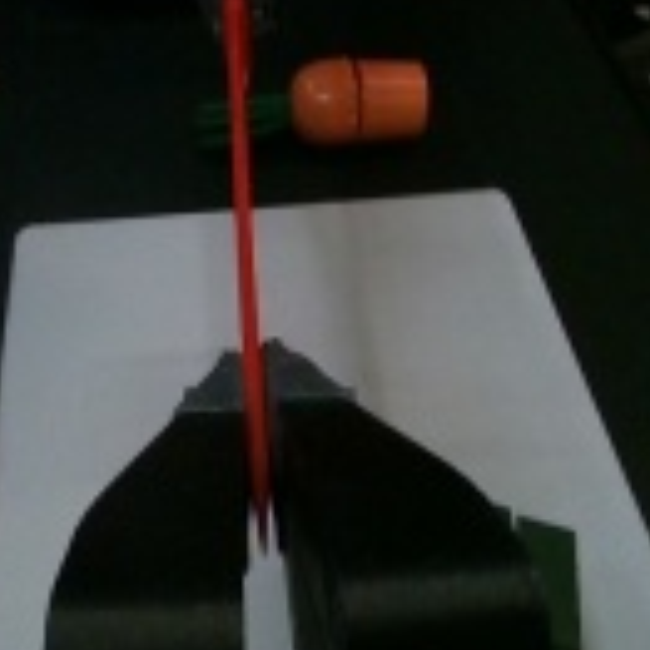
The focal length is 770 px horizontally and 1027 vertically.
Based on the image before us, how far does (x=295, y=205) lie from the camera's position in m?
0.421

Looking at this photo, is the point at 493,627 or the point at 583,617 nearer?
the point at 493,627

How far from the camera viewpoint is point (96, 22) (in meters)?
0.529

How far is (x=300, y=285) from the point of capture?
38.3 centimetres

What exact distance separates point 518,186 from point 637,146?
8.6 centimetres

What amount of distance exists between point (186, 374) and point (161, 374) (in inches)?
0.44

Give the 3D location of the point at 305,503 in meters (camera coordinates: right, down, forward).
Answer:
(-0.003, 0.017, 0.097)

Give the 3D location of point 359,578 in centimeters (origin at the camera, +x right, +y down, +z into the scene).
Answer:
(0.3, 1.9, 7.9)

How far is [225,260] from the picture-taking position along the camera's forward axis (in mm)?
389

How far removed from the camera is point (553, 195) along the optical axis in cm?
44.4

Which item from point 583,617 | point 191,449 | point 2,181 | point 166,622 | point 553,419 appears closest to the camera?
point 166,622

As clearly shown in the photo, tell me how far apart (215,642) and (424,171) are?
392 millimetres

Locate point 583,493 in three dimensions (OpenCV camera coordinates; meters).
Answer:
(0.102, 0.050, 0.326)

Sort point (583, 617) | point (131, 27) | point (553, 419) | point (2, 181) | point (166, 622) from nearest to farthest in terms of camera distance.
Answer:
point (166, 622), point (583, 617), point (553, 419), point (2, 181), point (131, 27)

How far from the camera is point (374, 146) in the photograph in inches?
18.07

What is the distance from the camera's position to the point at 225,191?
0.424 metres

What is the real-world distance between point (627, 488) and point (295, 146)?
0.225 m

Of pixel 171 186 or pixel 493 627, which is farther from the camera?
pixel 171 186

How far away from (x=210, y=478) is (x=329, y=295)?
28.9 cm

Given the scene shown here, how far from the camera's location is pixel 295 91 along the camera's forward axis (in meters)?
0.437

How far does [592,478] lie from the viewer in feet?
1.087

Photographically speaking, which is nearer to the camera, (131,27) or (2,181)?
(2,181)

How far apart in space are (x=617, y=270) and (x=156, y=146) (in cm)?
25.6
